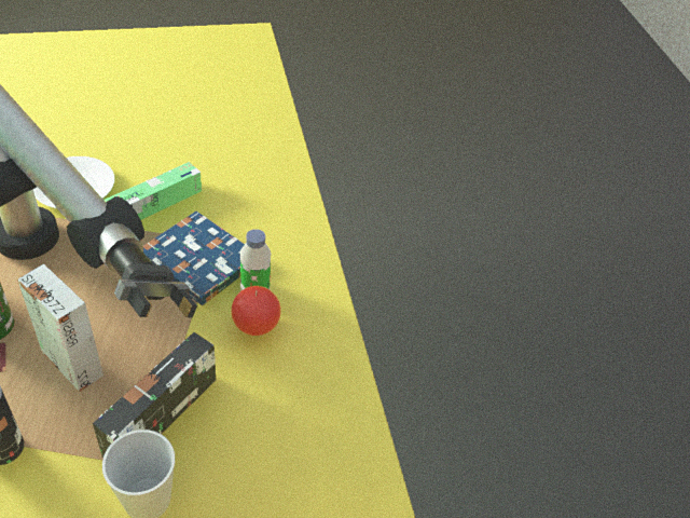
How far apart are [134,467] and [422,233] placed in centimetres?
179.9

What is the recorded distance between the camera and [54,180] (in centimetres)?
107.2

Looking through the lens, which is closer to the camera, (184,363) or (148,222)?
(184,363)

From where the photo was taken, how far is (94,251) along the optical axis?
3.554ft

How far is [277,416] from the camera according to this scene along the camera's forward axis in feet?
3.452

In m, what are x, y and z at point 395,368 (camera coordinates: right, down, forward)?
(0.149, 0.326, 2.200)

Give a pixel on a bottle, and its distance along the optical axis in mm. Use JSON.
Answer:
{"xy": [254, 260], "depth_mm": 1131}

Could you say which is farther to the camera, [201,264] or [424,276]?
[424,276]

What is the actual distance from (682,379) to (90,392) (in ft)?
6.108

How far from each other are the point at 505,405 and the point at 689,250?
102.8 cm

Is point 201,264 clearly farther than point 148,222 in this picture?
No

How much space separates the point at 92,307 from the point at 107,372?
134 millimetres

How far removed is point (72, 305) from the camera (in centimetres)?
94.2

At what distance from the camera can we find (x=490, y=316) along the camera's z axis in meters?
2.376

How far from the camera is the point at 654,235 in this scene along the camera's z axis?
271.7cm

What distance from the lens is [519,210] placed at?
2745 mm

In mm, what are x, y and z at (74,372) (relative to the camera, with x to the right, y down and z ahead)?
(-379, 160, 1011)

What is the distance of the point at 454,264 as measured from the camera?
2.522 meters
